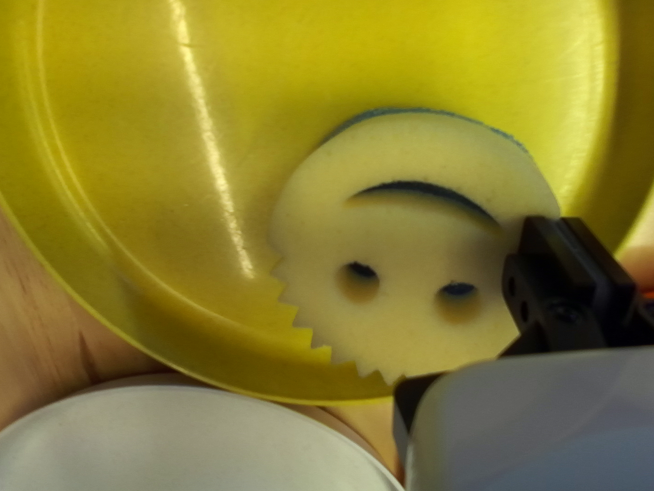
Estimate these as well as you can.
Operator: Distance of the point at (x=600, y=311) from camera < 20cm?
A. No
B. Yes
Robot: B.
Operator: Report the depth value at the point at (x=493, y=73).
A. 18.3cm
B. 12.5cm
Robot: A.
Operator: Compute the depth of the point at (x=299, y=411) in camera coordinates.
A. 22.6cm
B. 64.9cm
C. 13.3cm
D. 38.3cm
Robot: A.
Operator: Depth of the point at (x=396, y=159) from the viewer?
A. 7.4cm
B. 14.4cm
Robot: B.
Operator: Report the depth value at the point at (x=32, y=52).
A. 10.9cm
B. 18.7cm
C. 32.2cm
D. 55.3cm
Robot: B.
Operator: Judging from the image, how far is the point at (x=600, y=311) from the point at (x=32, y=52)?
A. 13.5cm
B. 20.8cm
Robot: B.
